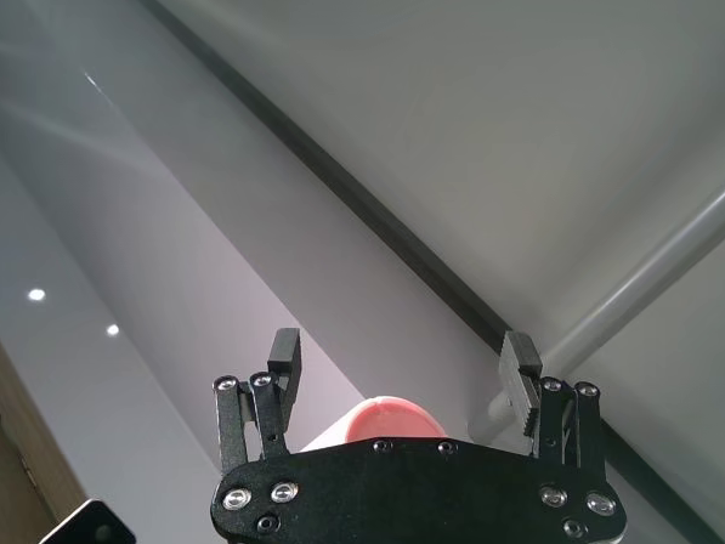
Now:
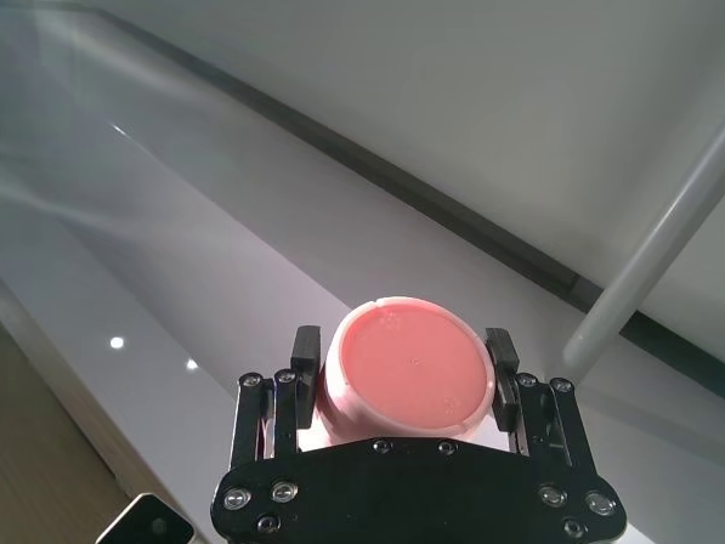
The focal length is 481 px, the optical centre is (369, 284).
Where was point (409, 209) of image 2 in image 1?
[373, 237]
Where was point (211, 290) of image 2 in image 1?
[160, 271]
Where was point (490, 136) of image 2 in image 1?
[464, 192]
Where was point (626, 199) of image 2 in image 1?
[569, 281]
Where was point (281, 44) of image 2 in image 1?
[285, 46]
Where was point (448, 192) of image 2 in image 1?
[413, 231]
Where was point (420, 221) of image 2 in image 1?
[381, 252]
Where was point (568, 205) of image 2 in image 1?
[519, 273]
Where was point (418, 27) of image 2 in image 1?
[422, 73]
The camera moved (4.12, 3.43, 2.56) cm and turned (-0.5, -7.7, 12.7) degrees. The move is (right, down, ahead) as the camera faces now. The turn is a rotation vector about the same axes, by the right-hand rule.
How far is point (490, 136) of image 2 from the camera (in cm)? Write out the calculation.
In image 1: (464, 192)
Lens distortion: small
Without the rotation = (464, 192) rotated by (0.5, 7.7, -12.7) degrees = (509, 158)
Shift in y = 158 - 136 = 22 px
Pixels from centre = 158 - 284 = -126 px
Depth = (focal length * move down - pixels from centre * move ahead) / shift = (481 * 3.43 - (-126) * 2.56) / 22 = (1649.83 - (-322.56)) / 22 = 1972.39 / 22 = 89.7 cm
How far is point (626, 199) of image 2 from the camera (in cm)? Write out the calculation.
In image 1: (569, 281)
Lens distortion: small
Without the rotation = (569, 281) rotated by (0.5, 7.7, -12.7) degrees = (643, 222)
Shift in y = 222 - 199 = 23 px
Pixels from centre = 222 - 284 = -62 px
Depth = (focal length * move down - pixels from centre * move ahead) / shift = (481 * 3.43 - (-62) * 2.56) / 23 = (1649.83 - (-158.72)) / 23 = 1808.55 / 23 = 78.6 cm
